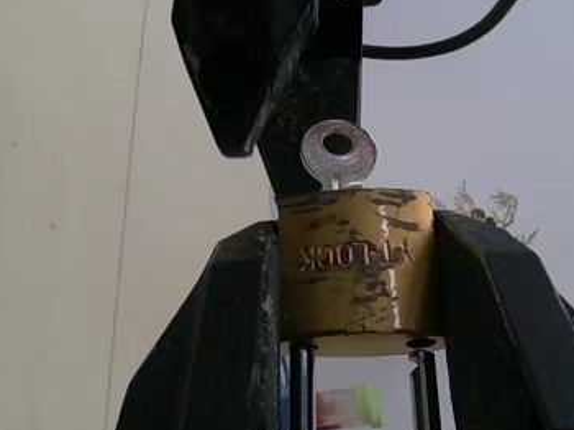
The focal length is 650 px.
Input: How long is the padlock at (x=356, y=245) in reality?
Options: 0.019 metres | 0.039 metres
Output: 0.039 metres
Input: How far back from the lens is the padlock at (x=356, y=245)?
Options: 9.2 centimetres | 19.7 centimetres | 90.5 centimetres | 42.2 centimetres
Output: 9.2 centimetres
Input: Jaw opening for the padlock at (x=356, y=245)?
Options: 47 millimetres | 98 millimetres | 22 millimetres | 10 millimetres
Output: 22 millimetres
